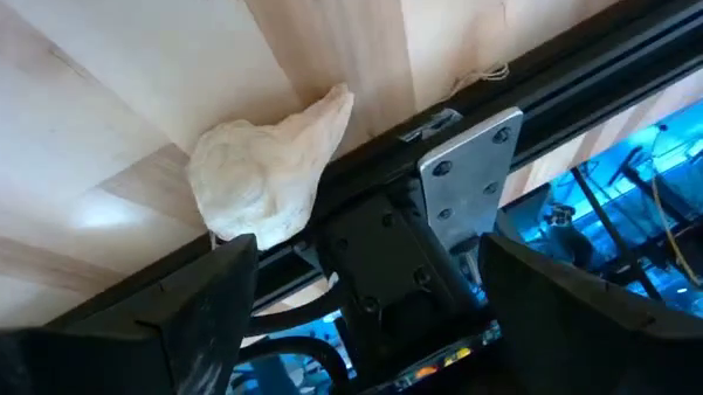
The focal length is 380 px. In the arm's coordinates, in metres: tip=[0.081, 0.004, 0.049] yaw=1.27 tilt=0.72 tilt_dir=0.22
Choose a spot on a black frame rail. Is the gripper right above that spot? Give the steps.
Black frame rail: pixel (563, 82)
Spot straight below the gripper: (324, 163)
Gap right in the image ≈ 0.112 m
Gap up in the image ≈ -0.008 m, after correcting for the viewing angle (in raw pixels, the point is above the landing spot)
Image right, in the arm's axes = (cos(yaw), sin(yaw)) = (cos(1.27), sin(1.27)) = (0.296, 0.955)
Image up, in the arm's axes = (-sin(yaw), cos(yaw)) = (-0.955, 0.296)
Move = gap right × image right + gap up × image up = 0.112 × (0.296, 0.955) + (-0.008) × (-0.955, 0.296) = (0.041, 0.105) m
Goal = tip + move = (0.081, 0.004) + (0.041, 0.105) = (0.122, 0.109) m
Length of the move = √(0.041² + 0.105²) = 0.113 m
Lined up (within 0.02 m)? 0.113 ≥ 0.02, so no
